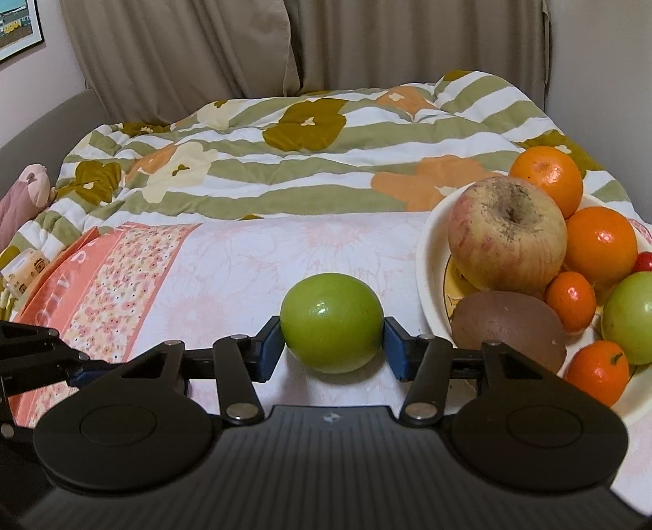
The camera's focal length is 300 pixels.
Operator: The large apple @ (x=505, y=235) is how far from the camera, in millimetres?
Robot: ~131 mm
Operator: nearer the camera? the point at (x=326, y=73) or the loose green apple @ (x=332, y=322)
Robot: the loose green apple @ (x=332, y=322)
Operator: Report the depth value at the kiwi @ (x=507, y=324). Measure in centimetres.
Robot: ~11.8 cm
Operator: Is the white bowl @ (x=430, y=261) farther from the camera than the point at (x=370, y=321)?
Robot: yes
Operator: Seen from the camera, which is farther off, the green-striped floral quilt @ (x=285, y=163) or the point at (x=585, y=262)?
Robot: the green-striped floral quilt @ (x=285, y=163)
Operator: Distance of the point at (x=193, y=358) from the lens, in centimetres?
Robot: ~8.9 cm
